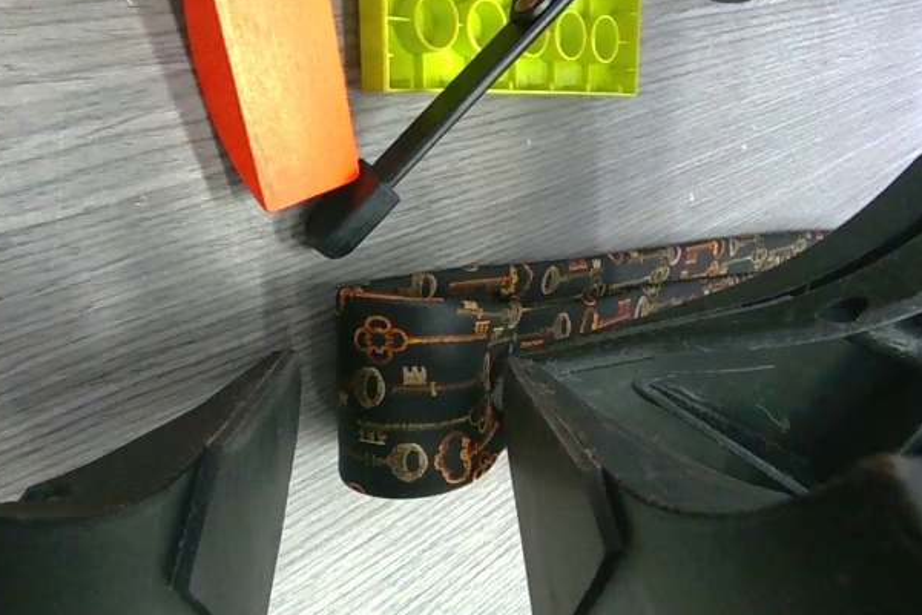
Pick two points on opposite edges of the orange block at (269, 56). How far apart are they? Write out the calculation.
Real size ≈ 2.7 cm
Endpoints: (197, 69), (337, 45)
Size in the image = sqrt((337 - 197)^2 + (69 - 45)^2) = 142 px
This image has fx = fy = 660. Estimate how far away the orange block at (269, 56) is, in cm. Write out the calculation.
Distance = focal length * real size / size in the image = 660 * 2.7 / 142 = 12.5 cm
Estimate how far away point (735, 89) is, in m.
0.267
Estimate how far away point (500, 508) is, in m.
0.214
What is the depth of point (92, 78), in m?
0.120
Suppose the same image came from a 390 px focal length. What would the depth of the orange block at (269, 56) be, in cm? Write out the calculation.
Distance = focal length * real size / size in the image = 390 * 2.7 / 142 = 7.4 cm
